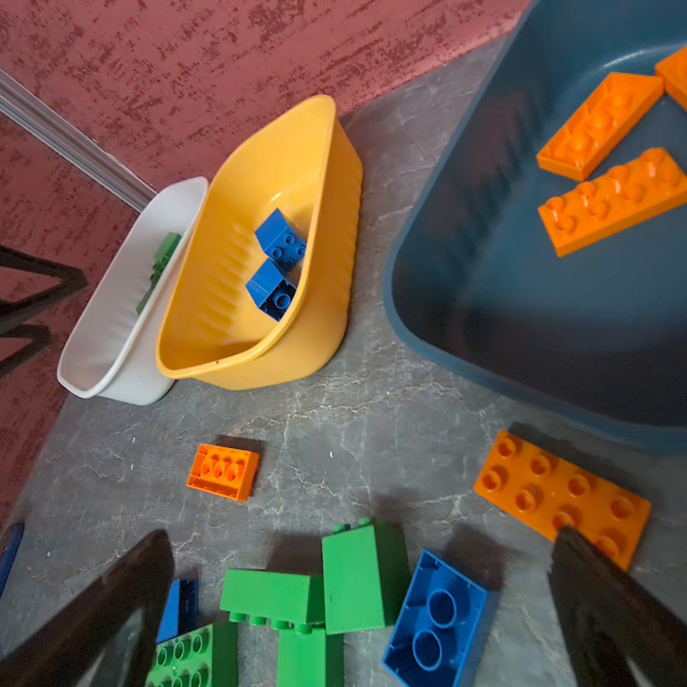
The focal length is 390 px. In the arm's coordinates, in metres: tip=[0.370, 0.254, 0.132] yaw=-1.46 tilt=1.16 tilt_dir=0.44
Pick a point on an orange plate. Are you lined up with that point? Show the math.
Orange plate: pixel (550, 487)
Going straight down, the gripper lands at: (504, 575)
Offset right in the picture ≈ 0.031 m
Offset up in the picture ≈ 0.031 m
Picture right, in the arm's axes = (cos(yaw), sin(yaw)) = (cos(-1.46), sin(-1.46)) = (0.111, -0.994)
Picture up, in the arm's axes = (-sin(yaw), cos(yaw)) = (0.994, 0.111)
Move = offset right × picture right + offset up × picture up = 0.031 × (0.111, -0.994) + 0.031 × (0.994, 0.111) = (0.034, -0.027) m
Goal = tip + move = (0.370, 0.254) + (0.034, -0.027) = (0.404, 0.227) m
Length of the move = √(0.034² + (-0.027)²) = 0.043 m
Lined up (within 0.02 m)? 0.043 ≥ 0.02, so no
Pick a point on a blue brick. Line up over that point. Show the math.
Blue brick: pixel (437, 619)
Going straight down, the gripper lands at: (504, 575)
Offset right in the picture ≈ -0.025 m
Offset up in the picture ≈ -0.014 m
Picture right, in the arm's axes = (cos(yaw), sin(yaw)) = (cos(-1.46), sin(-1.46)) = (0.111, -0.994)
Picture up, in the arm's axes = (-sin(yaw), cos(yaw)) = (0.994, 0.111)
Move = offset right × picture right + offset up × picture up = -0.025 × (0.111, -0.994) + (-0.014) × (0.994, 0.111) = (-0.017, 0.023) m
Goal = tip + move = (0.370, 0.254) + (-0.017, 0.023) = (0.353, 0.277) m
Length of the move = √((-0.017)² + 0.023²) = 0.029 m
Already lined up (within 0.02 m)? 0.029 ≥ 0.02, so no
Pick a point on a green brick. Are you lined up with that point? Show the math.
Green brick: pixel (366, 577)
Going straight down, the gripper lands at: (504, 575)
Offset right in the picture ≈ -0.052 m
Offset up in the picture ≈ 0.000 m
Picture right, in the arm's axes = (cos(yaw), sin(yaw)) = (cos(-1.46), sin(-1.46)) = (0.111, -0.994)
Picture up, in the arm's axes = (-sin(yaw), cos(yaw)) = (0.994, 0.111)
Move = offset right × picture right + offset up × picture up = -0.052 × (0.111, -0.994) + 0.000 × (0.994, 0.111) = (-0.006, 0.052) m
Goal = tip + move = (0.370, 0.254) + (-0.006, 0.052) = (0.364, 0.306) m
Length of the move = √((-0.006)² + 0.052²) = 0.052 m
Lined up (within 0.02 m)? 0.052 ≥ 0.02, so no
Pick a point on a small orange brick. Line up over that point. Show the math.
Small orange brick: pixel (222, 471)
Going straight down, the gripper lands at: (504, 575)
Offset right in the picture ≈ -0.194 m
Offset up in the picture ≈ 0.071 m
Picture right, in the arm's axes = (cos(yaw), sin(yaw)) = (cos(-1.46), sin(-1.46)) = (0.111, -0.994)
Picture up, in the arm's axes = (-sin(yaw), cos(yaw)) = (0.994, 0.111)
Move = offset right × picture right + offset up × picture up = -0.194 × (0.111, -0.994) + 0.071 × (0.994, 0.111) = (0.049, 0.201) m
Goal = tip + move = (0.370, 0.254) + (0.049, 0.201) = (0.419, 0.455) m
Length of the move = √(0.049² + 0.201²) = 0.207 m
Already lined up (within 0.02 m)? 0.207 ≥ 0.02, so no
